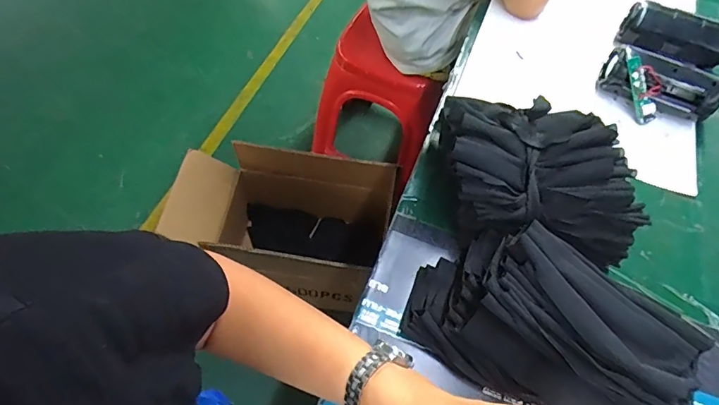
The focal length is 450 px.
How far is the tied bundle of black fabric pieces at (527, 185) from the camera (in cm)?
50.1
